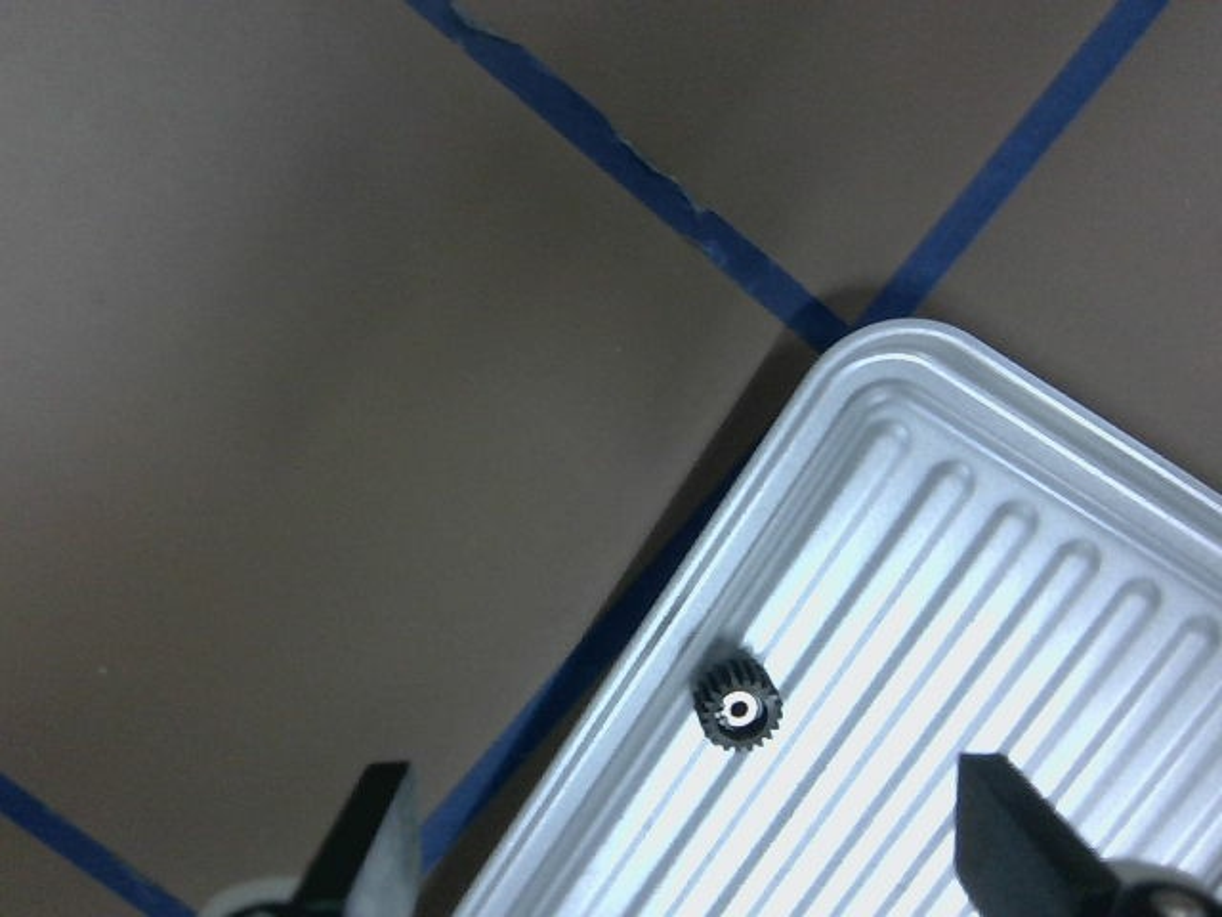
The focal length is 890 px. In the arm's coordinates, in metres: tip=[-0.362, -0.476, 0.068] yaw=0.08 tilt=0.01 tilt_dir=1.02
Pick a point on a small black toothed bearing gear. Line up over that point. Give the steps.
Small black toothed bearing gear: pixel (736, 696)
Going straight down, the gripper lands at: (659, 647)
Error right in the image ≈ 0.019 m
Error up in the image ≈ -0.010 m
Image right, in the arm's axes = (cos(yaw), sin(yaw)) = (cos(0.08), sin(0.08)) = (0.997, 0.080)
Image up, in the arm's axes = (-sin(yaw), cos(yaw)) = (-0.080, 0.997)
Move = error right × image right + error up × image up = 0.019 × (0.997, 0.080) + (-0.010) × (-0.080, 0.997) = (0.020, -0.008) m
Target = tip + move = (-0.362, -0.476) + (0.020, -0.008) = (-0.342, -0.484) m
Length of the move = √(0.020² + (-0.008)²) = 0.022 m
Lined up before the move (within 0.02 m)? 0.022 ≥ 0.02, so no
